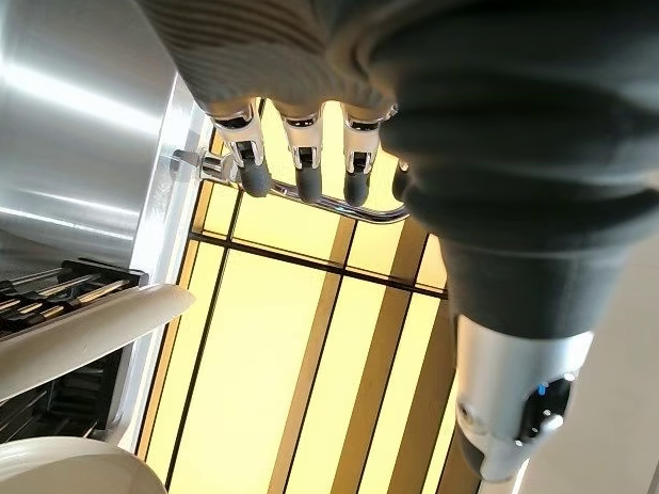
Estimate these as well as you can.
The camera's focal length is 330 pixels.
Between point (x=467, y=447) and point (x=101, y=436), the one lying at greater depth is point (x=101, y=436).
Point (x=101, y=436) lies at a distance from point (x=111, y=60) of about 46 centimetres.
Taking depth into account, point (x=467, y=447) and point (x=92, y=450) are 43 centimetres apart.
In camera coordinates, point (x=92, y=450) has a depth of 36 centimetres.
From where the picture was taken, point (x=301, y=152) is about 17 centimetres away.
